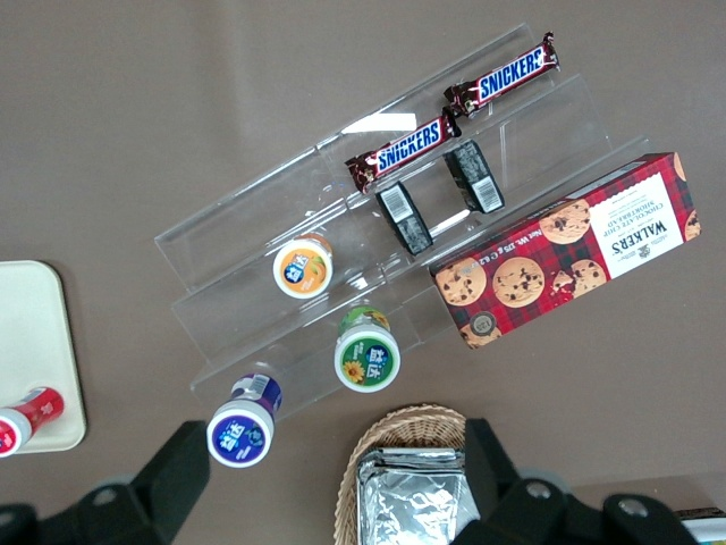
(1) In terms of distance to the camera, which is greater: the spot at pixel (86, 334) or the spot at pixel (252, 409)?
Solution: The spot at pixel (86, 334)
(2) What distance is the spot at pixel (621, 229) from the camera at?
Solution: 400 millimeters
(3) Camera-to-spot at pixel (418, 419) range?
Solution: 593 millimeters
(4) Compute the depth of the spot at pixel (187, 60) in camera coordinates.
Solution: 540 millimeters
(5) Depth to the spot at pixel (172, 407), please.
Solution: 616 millimeters
